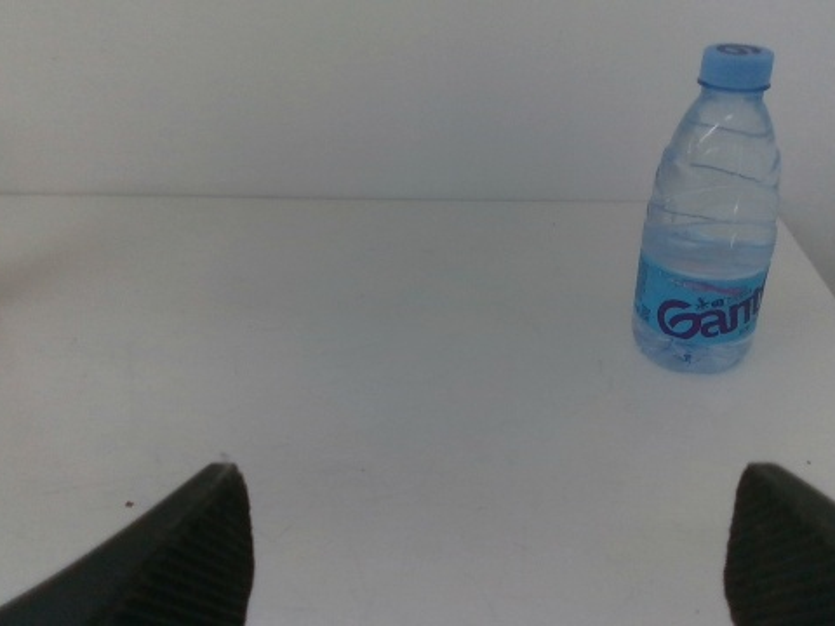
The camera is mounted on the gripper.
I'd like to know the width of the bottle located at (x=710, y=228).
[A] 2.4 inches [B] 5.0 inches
[A]
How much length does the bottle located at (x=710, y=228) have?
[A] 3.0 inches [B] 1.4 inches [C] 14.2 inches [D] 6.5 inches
[D]
